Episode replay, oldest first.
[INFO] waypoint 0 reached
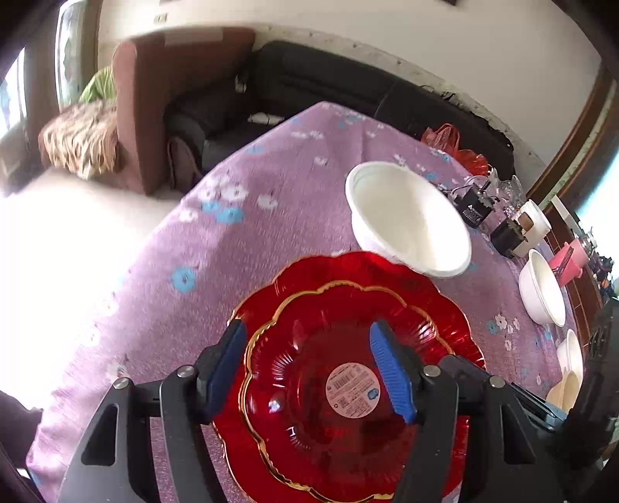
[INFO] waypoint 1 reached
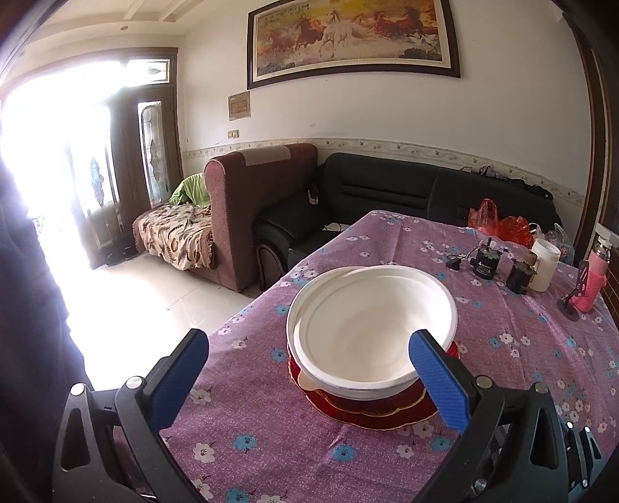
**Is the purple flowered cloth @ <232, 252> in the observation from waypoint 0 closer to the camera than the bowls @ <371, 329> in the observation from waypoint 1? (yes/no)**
yes

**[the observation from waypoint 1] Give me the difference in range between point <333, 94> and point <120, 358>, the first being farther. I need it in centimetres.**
54.7

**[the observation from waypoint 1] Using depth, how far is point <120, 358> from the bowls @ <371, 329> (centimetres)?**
154.2

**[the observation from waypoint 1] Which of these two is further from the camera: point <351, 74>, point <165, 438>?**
point <351, 74>

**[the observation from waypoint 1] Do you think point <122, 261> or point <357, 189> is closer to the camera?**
point <357, 189>

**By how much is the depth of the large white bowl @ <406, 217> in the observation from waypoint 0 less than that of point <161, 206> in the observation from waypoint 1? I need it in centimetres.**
199.1

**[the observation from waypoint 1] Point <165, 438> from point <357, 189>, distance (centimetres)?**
164.4

